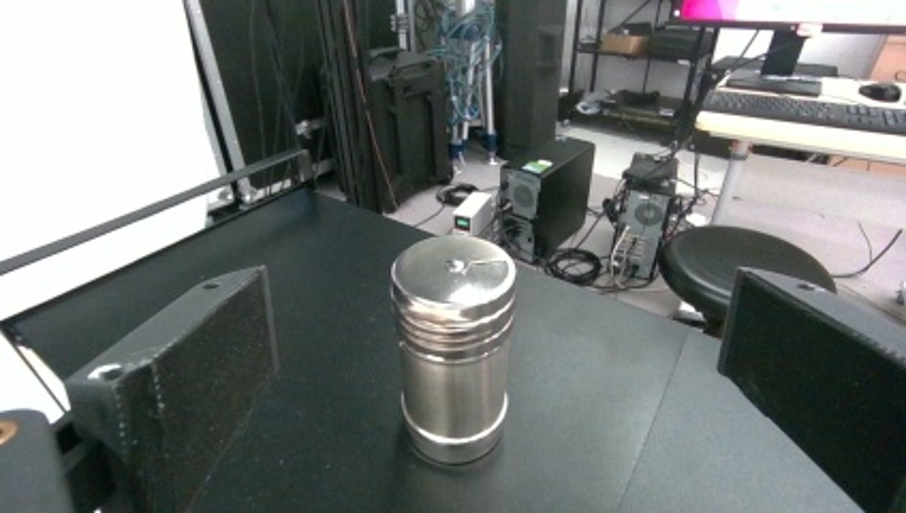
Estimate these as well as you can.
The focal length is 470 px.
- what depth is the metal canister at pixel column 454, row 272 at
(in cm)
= 14.9
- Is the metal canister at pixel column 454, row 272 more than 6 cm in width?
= no
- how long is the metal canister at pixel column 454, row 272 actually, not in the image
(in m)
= 0.086
